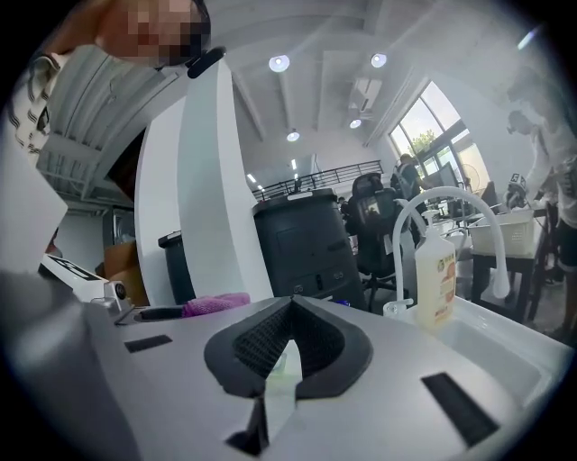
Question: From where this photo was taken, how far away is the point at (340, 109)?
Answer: Approx. 4218 millimetres

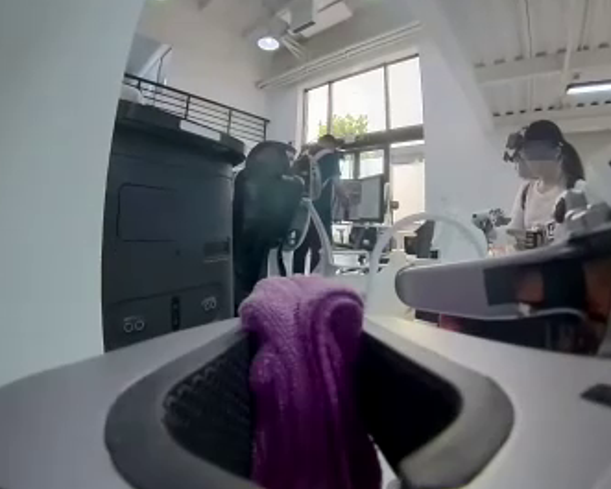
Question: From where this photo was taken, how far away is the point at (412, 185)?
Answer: Approx. 5033 millimetres

